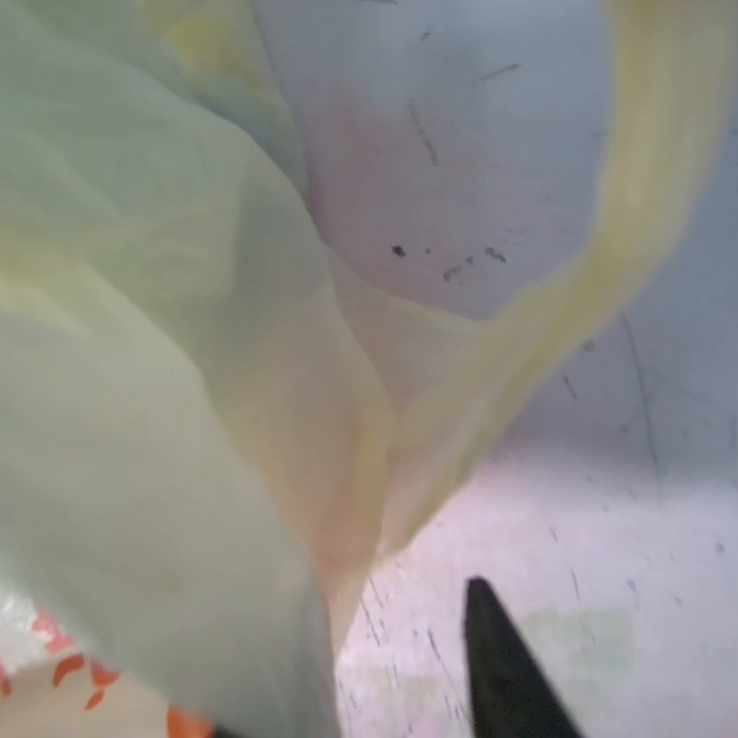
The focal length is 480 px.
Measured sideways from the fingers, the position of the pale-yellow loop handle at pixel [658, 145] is 69 mm to the right.
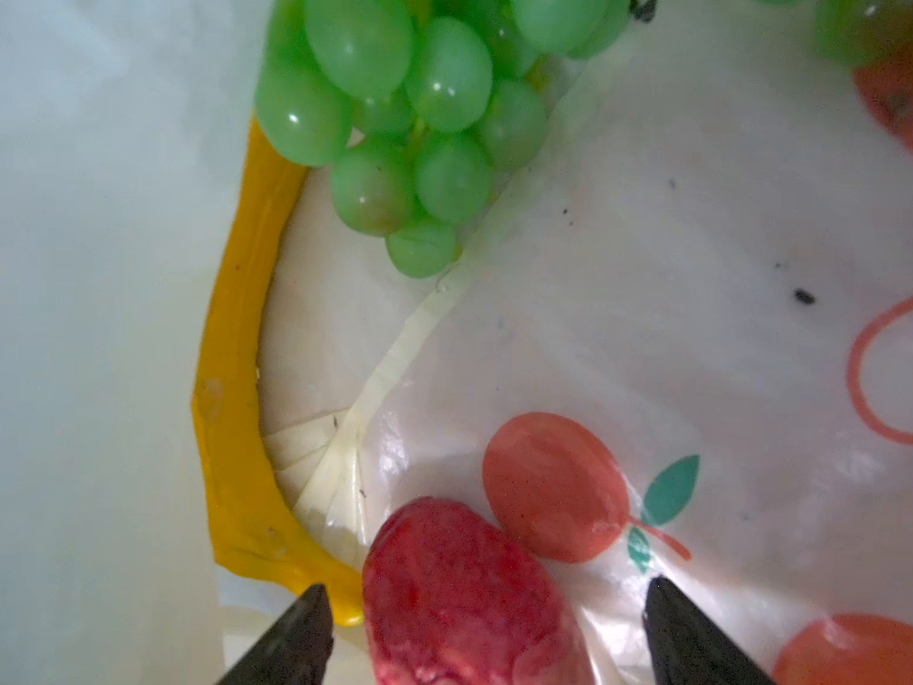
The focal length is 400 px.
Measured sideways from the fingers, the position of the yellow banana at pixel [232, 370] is 89 mm to the left.
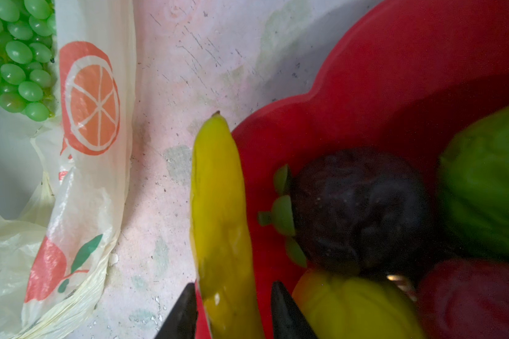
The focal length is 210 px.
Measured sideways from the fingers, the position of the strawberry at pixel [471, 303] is 76 mm to the right.
